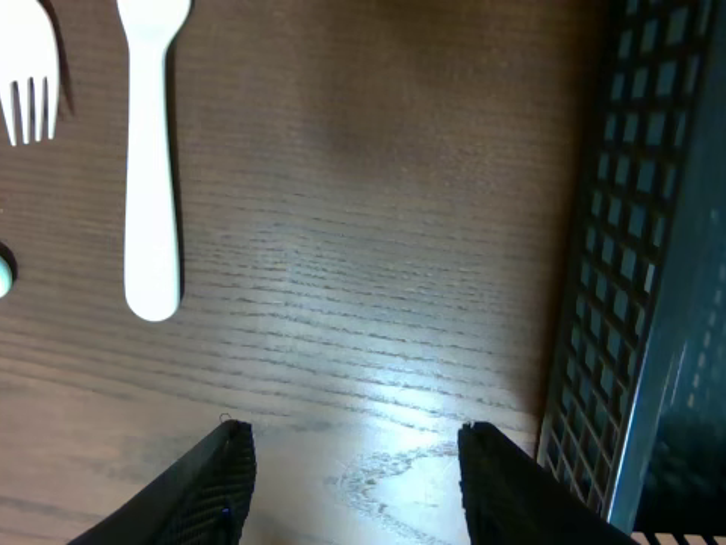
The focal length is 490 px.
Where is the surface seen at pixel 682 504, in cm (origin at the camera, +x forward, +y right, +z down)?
(22.4, 14.5, 10.5)

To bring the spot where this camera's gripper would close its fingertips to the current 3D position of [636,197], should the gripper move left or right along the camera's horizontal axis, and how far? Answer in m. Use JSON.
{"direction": "right", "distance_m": 0.077}

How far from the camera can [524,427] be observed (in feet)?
0.720

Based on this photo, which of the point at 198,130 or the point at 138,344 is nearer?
the point at 198,130

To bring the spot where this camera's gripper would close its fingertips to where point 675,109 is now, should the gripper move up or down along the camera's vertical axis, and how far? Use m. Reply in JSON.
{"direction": "up", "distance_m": 0.071}

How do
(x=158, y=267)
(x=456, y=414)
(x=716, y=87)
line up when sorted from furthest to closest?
1. (x=456, y=414)
2. (x=158, y=267)
3. (x=716, y=87)

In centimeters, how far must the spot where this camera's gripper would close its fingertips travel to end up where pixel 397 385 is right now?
12.1

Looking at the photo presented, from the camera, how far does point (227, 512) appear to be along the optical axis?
0.264 feet

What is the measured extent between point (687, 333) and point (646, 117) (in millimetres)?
111

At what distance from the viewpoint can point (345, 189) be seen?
7.43 inches

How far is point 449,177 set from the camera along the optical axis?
187 mm

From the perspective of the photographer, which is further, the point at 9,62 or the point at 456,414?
the point at 456,414

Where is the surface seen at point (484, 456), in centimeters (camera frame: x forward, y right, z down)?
(7.9, 2.0, 3.0)

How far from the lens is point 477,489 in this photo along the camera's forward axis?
0.277ft

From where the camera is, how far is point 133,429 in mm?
224

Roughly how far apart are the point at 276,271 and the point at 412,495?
125 millimetres

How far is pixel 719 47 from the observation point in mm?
98

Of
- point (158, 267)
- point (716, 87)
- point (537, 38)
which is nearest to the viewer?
point (716, 87)

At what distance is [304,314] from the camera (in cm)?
20.4

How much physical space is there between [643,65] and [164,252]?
0.172 meters

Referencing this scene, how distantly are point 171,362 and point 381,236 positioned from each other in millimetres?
107

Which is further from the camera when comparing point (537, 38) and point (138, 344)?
point (138, 344)

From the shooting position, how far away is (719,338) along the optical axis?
0.200 m

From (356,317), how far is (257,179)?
0.068m

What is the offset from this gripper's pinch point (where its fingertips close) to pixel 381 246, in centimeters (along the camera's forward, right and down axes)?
(10.0, 1.1, -4.4)

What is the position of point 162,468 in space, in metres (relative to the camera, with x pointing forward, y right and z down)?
(0.230, -0.096, 0.093)

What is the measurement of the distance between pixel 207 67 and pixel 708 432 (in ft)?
0.828
